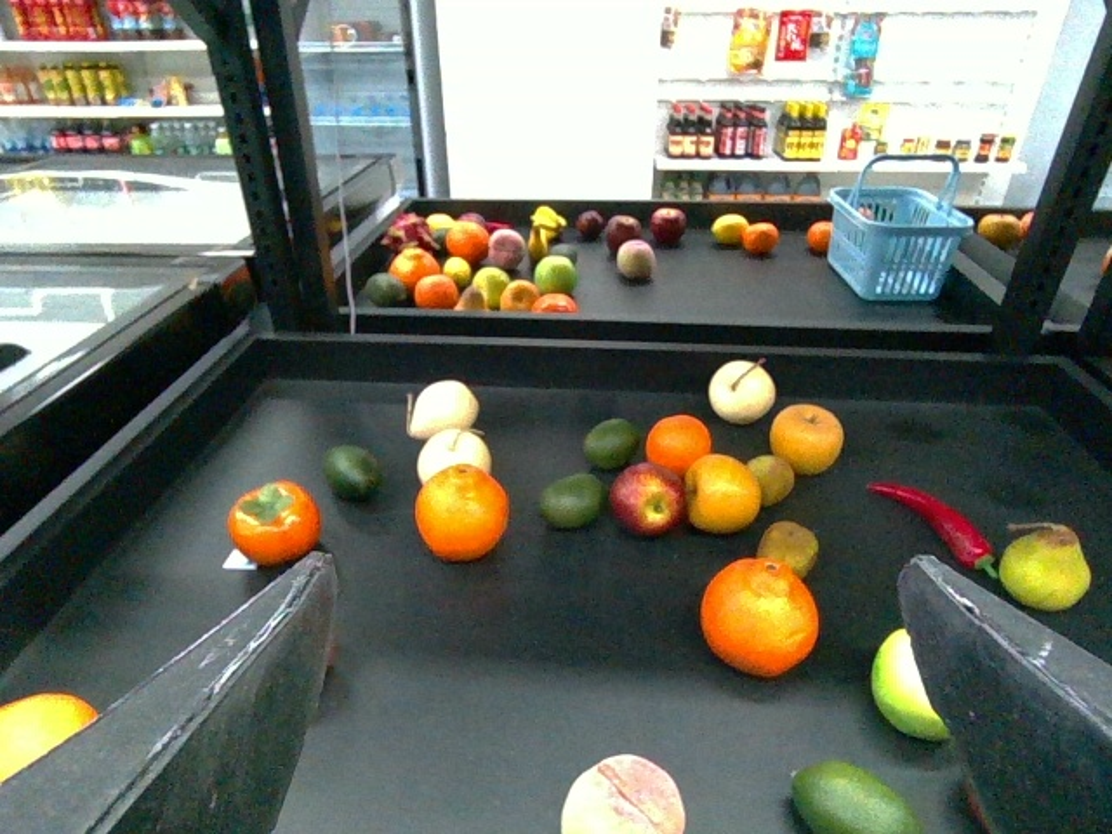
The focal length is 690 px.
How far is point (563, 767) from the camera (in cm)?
54.2
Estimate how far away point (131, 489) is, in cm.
78.7
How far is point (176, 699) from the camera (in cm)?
7.2
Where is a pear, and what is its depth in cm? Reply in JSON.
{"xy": [1045, 567], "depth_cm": 65.9}
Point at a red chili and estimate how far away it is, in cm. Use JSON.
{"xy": [935, 516], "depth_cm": 77.4}
